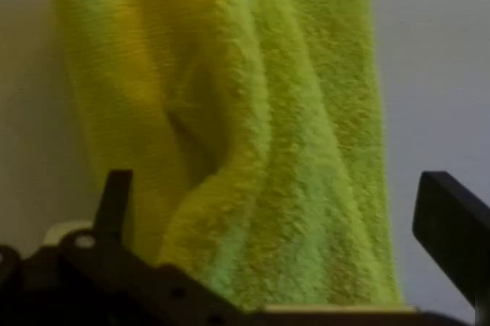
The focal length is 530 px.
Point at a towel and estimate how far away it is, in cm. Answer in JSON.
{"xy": [220, 45], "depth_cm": 16.5}
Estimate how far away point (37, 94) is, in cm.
19.7
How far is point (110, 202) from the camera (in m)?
0.14
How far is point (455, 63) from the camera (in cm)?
22.0
